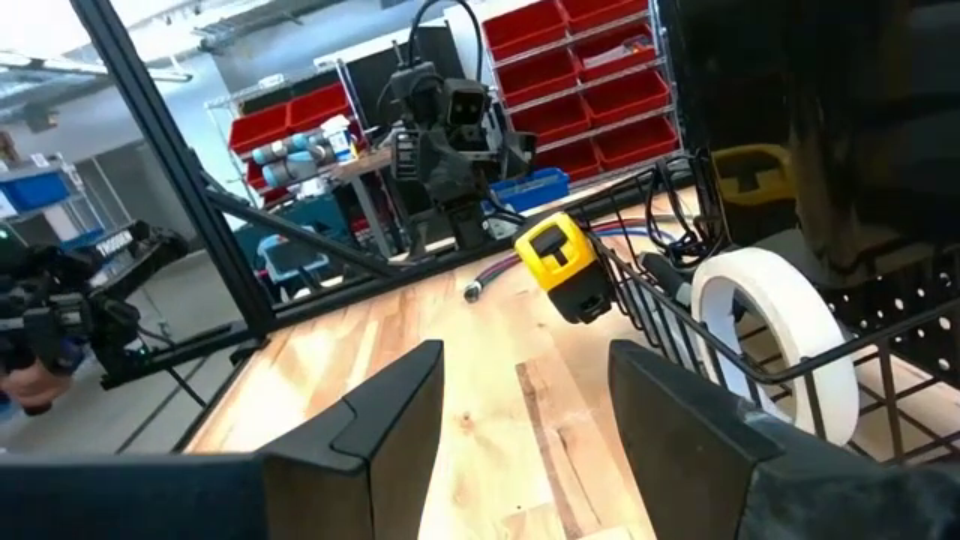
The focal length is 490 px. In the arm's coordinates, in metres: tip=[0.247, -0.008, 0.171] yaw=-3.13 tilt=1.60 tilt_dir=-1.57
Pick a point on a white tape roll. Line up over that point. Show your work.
White tape roll: pixel (747, 270)
Where the gripper would land: below the picture
Gap right in the picture ≈ 0.093 m
Gap up in the picture ≈ 0.103 m
Picture right, in the arm's axes = (cos(yaw), sin(yaw)) = (cos(-3.13), sin(-3.13)) = (-1.000, -0.012)
Picture up, in the arm's axes = (-sin(yaw), cos(yaw)) = (0.012, -1.000)
Move = gap right * picture right + gap up * picture up = 0.093 * (-1.000, -0.012) + 0.103 * (0.012, -1.000) = (-0.092, -0.104) m
Goal = tip + move = (0.247, -0.008) + (-0.092, -0.104) = (0.155, -0.112) m
Distance to move = sqrt((-0.092)^2 + (-0.104)^2) = 0.139 m
Lined up to begin with (within 0.02 m)? 0.139 >= 0.02, so no
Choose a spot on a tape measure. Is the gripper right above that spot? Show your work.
Tape measure: pixel (551, 245)
Where the gripper would land: below the picture
Gap right in the picture ≈ 0.021 m
Gap up in the picture ≈ 0.252 m
Picture right, in the arm's axes = (cos(yaw), sin(yaw)) = (cos(-3.13), sin(-3.13)) = (-1.000, -0.012)
Picture up, in the arm's axes = (-sin(yaw), cos(yaw)) = (0.012, -1.000)
Move = gap right * picture right + gap up * picture up = 0.021 * (-1.000, -0.012) + 0.252 * (0.012, -1.000) = (-0.018, -0.252) m
Goal = tip + move = (0.247, -0.008) + (-0.018, -0.252) = (0.229, -0.260) m
Distance to move = sqrt((-0.018)^2 + (-0.252)^2) = 0.253 m
Lined up (within 0.02 m)? 0.253 >= 0.02, so no
